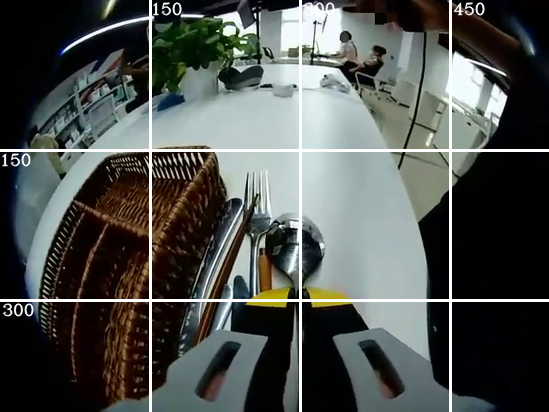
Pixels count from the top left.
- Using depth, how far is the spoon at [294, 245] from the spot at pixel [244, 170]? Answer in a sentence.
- The actual distance between the spoon at [294, 245] and the spot at pixel [244, 170] is close to 11.9 cm.
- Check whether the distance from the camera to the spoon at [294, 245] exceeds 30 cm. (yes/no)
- No.
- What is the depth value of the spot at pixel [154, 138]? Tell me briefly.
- The depth of the spot at pixel [154, 138] is 29.0 cm.
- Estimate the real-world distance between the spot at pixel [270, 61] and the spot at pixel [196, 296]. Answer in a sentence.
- Between the spot at pixel [270, 61] and the spot at pixel [196, 296], the distance is 326.1 cm.
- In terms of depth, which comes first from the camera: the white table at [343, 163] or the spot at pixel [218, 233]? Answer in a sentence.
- Of the white table at [343, 163] and the spot at pixel [218, 233], the camera is closer to the spot at pixel [218, 233].
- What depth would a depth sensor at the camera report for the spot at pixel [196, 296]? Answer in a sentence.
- Measured from the camera, the spot at pixel [196, 296] is 11.3 cm away.
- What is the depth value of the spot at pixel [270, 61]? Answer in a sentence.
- The estimated depth of the spot at pixel [270, 61] from the camera is 218.1 cm.
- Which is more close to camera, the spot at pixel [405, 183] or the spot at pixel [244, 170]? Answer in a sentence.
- Depth-wise, of the spot at pixel [405, 183] and the spot at pixel [244, 170], the nearer is the spot at pixel [244, 170].
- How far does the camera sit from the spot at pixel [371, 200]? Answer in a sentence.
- Seen from the camera, the spot at pixel [371, 200] lies at a depth of 18.2 cm.
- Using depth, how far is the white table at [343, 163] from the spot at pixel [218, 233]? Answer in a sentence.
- Measured in 3D, the distance from the white table at [343, 163] to the spot at pixel [218, 233] is 17.0 cm.
